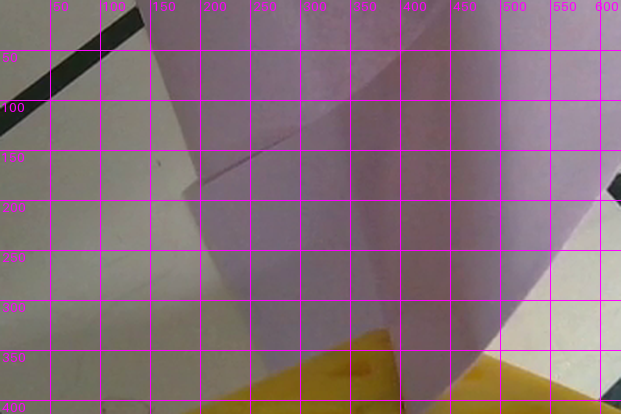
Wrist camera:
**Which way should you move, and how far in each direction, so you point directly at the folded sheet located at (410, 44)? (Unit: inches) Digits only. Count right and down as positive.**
0.1, -1.2

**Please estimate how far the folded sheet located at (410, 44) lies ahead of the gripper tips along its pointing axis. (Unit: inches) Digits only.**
1.7

